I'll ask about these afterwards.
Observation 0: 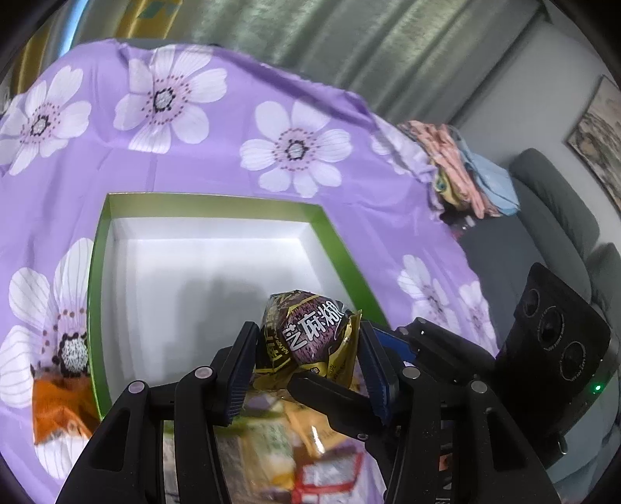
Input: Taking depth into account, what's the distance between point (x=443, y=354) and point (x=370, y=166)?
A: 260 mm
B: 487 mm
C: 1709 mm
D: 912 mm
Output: B
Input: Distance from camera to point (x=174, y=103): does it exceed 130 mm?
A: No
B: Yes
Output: B
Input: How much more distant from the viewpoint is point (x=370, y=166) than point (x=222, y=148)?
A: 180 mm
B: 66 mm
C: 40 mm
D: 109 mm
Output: D
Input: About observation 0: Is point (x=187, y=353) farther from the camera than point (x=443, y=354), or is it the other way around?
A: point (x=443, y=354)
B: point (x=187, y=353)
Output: B
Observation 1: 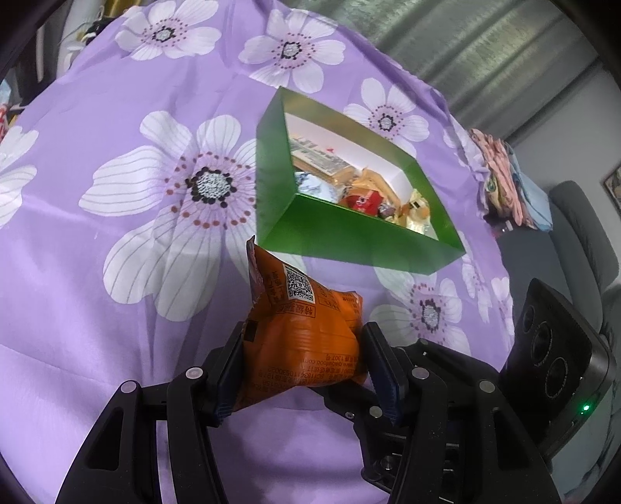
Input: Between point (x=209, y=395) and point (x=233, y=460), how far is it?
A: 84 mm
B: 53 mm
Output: A
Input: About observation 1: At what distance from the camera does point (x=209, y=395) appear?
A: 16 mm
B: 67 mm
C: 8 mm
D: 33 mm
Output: B
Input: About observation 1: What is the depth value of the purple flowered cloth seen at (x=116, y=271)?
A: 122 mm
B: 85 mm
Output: A
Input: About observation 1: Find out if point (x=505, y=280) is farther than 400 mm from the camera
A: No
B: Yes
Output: B
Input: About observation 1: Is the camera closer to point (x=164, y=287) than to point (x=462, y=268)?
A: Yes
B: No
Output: A
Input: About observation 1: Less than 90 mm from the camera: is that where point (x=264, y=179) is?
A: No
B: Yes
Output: A
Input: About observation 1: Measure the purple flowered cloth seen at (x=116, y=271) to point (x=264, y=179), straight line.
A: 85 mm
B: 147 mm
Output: B
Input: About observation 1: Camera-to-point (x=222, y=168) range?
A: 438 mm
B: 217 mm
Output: B
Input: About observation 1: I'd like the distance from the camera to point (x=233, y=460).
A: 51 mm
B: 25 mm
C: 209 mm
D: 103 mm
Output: D
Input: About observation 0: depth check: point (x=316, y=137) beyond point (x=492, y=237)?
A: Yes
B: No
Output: B
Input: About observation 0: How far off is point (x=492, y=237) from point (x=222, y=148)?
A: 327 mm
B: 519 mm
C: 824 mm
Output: C
